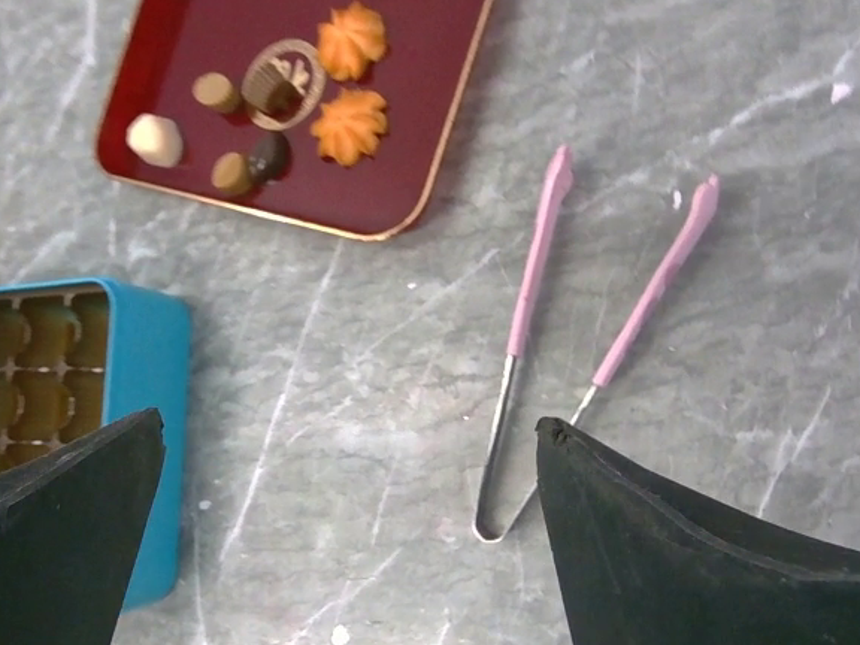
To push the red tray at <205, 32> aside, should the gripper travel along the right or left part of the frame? Left.
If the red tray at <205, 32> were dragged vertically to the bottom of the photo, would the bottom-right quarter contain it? No.
